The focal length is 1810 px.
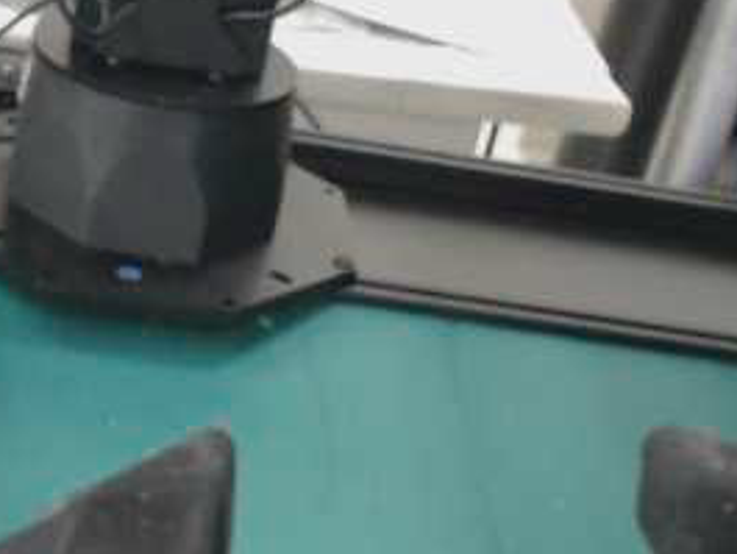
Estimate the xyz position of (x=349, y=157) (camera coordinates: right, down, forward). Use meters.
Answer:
(-0.011, -0.065, 0.992)

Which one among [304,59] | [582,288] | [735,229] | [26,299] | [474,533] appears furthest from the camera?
[304,59]

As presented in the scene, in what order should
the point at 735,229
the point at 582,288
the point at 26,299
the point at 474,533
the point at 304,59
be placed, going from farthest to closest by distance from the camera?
1. the point at 304,59
2. the point at 735,229
3. the point at 582,288
4. the point at 26,299
5. the point at 474,533

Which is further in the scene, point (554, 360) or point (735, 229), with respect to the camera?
point (735, 229)

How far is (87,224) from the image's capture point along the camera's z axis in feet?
2.66

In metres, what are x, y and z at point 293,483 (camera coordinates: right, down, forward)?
(-0.029, 0.080, 0.704)

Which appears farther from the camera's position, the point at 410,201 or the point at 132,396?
the point at 410,201

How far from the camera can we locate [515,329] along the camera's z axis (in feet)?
2.86

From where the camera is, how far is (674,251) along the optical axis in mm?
1000

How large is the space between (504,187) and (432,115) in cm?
30.6

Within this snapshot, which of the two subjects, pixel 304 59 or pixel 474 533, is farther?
pixel 304 59

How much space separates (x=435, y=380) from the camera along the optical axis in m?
0.81

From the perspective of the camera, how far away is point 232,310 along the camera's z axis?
0.79 metres

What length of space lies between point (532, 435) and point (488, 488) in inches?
2.15

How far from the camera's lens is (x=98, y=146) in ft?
2.62

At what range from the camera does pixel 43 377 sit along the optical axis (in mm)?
735

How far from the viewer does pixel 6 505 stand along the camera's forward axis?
0.65 metres

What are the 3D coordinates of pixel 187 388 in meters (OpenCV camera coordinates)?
(-0.075, 0.046, 0.754)

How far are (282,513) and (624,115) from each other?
71.7 centimetres

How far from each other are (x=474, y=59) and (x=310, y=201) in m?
0.47

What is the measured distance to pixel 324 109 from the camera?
128.6 cm

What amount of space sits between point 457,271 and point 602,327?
0.261 ft

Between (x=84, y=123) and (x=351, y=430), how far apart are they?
183mm
